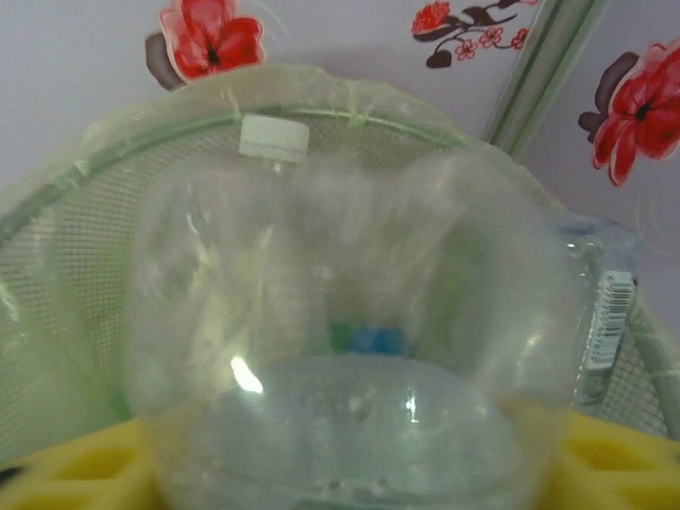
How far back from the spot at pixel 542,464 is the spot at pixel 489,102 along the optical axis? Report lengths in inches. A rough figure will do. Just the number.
14
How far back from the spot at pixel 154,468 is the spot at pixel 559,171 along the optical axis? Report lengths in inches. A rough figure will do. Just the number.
13
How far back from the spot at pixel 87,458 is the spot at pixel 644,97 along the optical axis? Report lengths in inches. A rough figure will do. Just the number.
9
